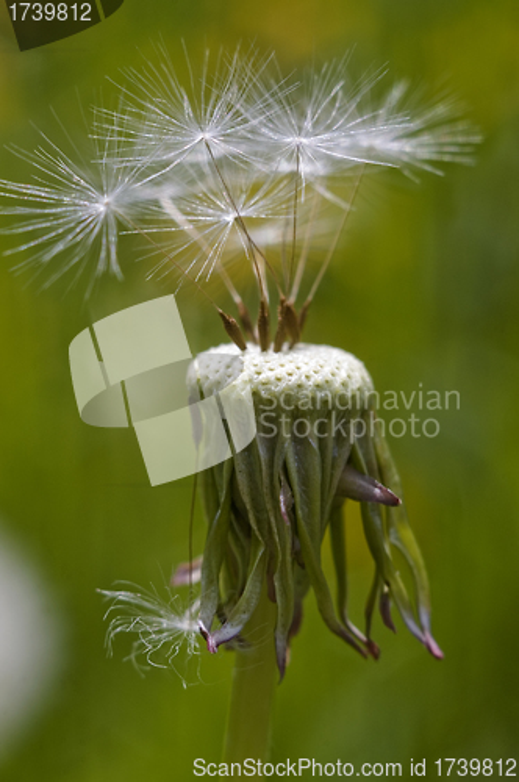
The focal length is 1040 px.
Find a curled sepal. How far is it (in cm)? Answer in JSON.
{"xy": [405, 541], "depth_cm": 5.5}
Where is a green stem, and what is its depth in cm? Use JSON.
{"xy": [252, 688], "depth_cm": 5.5}
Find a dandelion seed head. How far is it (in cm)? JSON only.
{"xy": [152, 626], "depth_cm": 5.5}
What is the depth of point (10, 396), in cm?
7.1
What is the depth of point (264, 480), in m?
0.05
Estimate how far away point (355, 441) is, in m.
0.05
